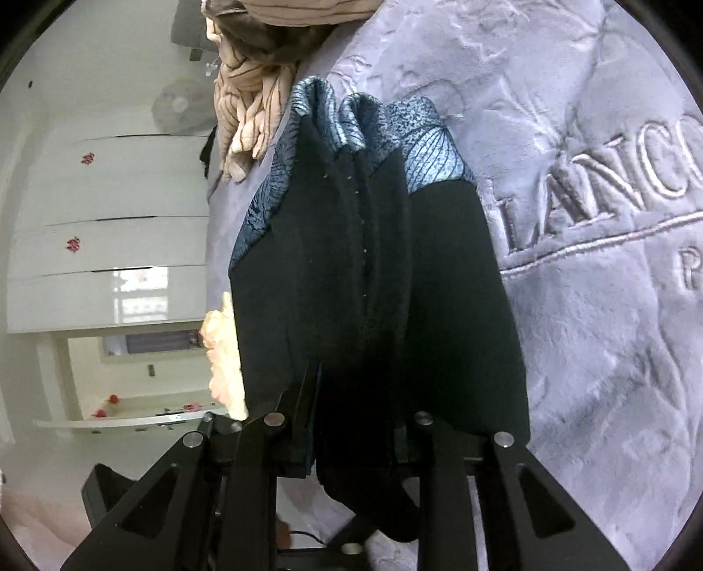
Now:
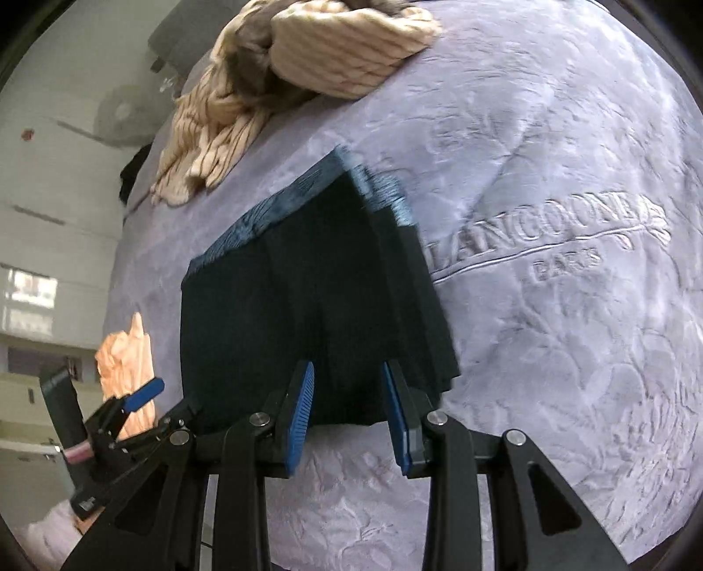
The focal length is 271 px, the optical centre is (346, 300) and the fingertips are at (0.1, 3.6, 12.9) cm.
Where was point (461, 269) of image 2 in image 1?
[553, 252]
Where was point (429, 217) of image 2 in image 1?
[493, 153]
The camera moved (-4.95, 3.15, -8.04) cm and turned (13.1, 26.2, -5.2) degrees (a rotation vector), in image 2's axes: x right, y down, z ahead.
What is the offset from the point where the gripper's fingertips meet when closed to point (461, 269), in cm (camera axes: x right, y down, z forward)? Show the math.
Same point in image 1: (553, 252)
Lens distortion: too large to triangulate
Estimated depth: about 18.8 cm
Right of the camera: about 8.5 cm
Down from the camera: about -2.3 cm
Offset = (right, down, depth) - fingertips = (8.5, -2.3, 18.8) - (0.1, 3.6, 12.9) = (8.4, -5.9, 5.9) cm
Would closing now pinch that exact spot? no
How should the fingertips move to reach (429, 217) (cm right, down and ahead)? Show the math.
Same point in image 1: (493, 153)
Lens distortion: too large to triangulate
Estimated depth: about 20.8 cm
Right of the camera: about 6.8 cm
Down from the camera: about -6.8 cm
Offset = (right, down, depth) - fingertips = (6.8, -6.8, 20.8) - (0.1, 3.6, 12.9) = (6.7, -10.4, 7.9) cm
Would closing now pinch that exact spot? no
